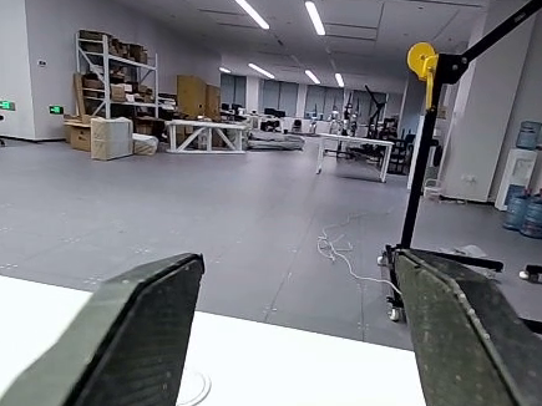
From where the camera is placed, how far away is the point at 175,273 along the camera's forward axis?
85 mm

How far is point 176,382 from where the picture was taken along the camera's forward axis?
0.275 feet

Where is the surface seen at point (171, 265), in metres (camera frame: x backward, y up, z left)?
(-0.086, -0.014, 0.023)

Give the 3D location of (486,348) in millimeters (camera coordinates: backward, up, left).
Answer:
(-56, -23, -34)

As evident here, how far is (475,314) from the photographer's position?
6.2 centimetres

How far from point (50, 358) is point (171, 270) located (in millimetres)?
31

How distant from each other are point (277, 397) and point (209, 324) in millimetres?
137

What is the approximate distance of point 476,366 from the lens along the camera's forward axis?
58 mm

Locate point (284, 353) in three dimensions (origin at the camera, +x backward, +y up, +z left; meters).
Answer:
(-0.396, -0.163, -0.015)

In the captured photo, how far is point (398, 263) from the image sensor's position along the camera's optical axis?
9.8 centimetres

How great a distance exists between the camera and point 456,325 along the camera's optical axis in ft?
0.212

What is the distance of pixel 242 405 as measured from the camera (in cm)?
31.9

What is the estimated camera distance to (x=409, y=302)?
8.9 cm

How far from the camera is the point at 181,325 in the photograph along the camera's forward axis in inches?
3.46
